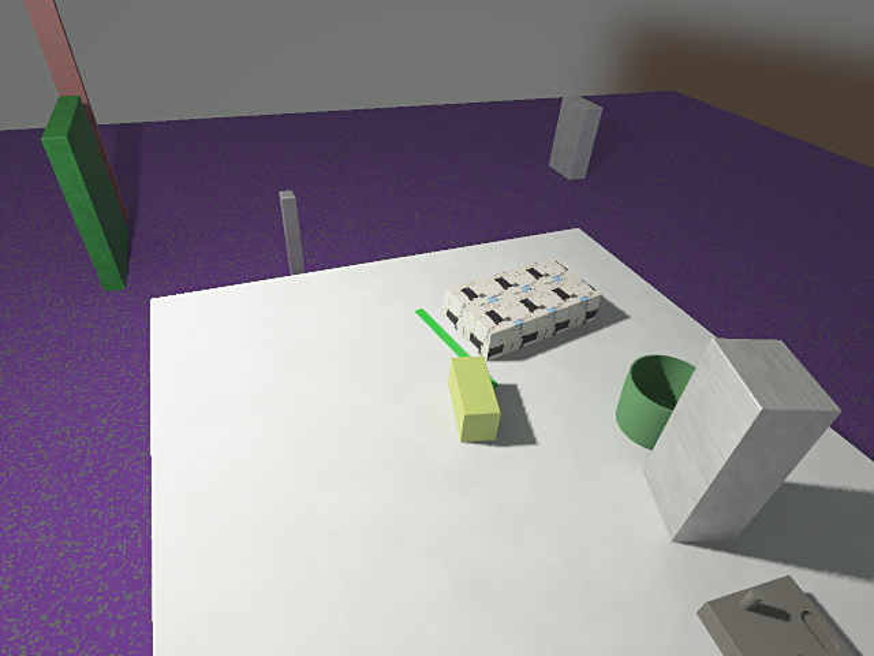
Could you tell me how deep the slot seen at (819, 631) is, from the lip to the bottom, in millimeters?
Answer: 4 mm.
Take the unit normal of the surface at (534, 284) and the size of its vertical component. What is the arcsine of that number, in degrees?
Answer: 90°.
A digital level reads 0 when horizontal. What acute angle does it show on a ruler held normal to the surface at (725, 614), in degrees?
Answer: 89°.
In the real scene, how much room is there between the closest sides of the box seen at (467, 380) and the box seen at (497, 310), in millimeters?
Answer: 48 mm.
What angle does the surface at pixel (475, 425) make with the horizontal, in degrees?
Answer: 90°.
